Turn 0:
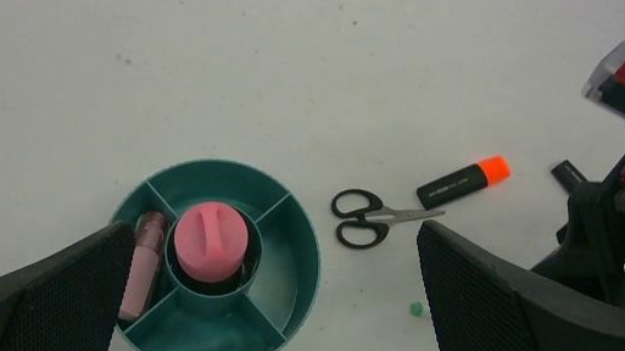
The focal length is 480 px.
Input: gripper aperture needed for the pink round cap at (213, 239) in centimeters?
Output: 4.1
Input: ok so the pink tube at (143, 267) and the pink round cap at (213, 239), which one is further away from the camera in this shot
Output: pink tube
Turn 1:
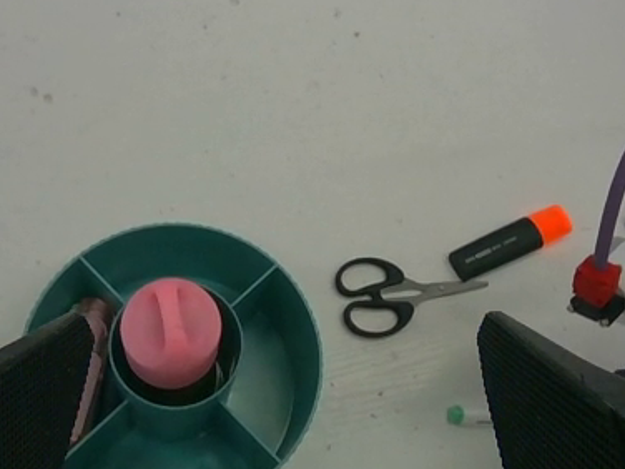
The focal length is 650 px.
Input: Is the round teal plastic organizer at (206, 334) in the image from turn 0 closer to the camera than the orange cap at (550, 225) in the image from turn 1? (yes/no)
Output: Yes
